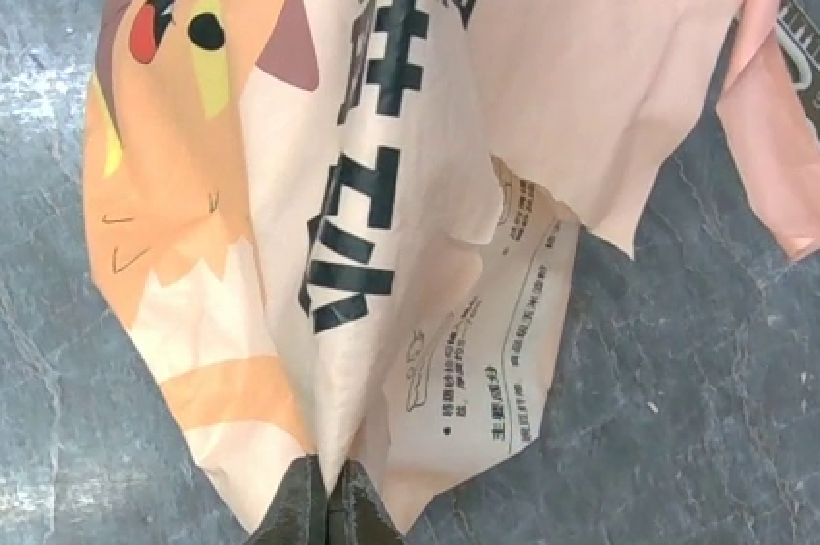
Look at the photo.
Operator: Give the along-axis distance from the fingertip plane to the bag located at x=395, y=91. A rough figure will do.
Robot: That'd be 23 millimeters.
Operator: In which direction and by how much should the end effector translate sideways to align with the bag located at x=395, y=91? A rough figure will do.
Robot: It's 10 millimeters right.
